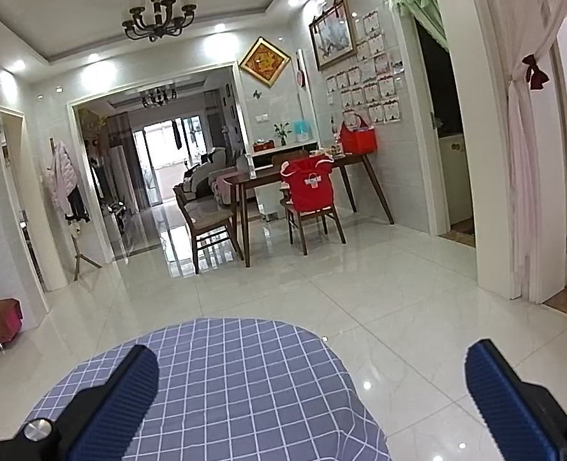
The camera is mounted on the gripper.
> I'm wondering how far the grey checked cloth at column 237, row 424 is from the spot at column 112, row 166. A rough figure will do. Reply in plain English.
I'd say 513 centimeters.
> Which is farther away in this picture, the grey checked cloth at column 237, row 424 or the spot at column 150, row 0? Reply in plain English.
the spot at column 150, row 0
> Kindly provide the distance between the spot at column 293, row 19 and the spot at column 150, row 0. A rough figure will do. Reply in plain English.
Around 211 centimeters, point to point.
> What's the range from the camera to the spot at column 324, row 291? A rough figure will do. Reply in plain English.
Approximately 239 centimeters.
> Guess how far the spot at column 17, row 92 is from the lens. A rough figure will do. Reply in plain English.
327 centimeters from the camera.
> What depth would a depth sensor at the camera report for the spot at column 69, row 142? A rough figure will do. Reply in plain English.
Roughly 394 centimeters.
> Depth comparison between the spot at column 293, row 19 and the spot at column 112, row 166: which is farther? Reply in plain English.
The spot at column 112, row 166 lies farther out.
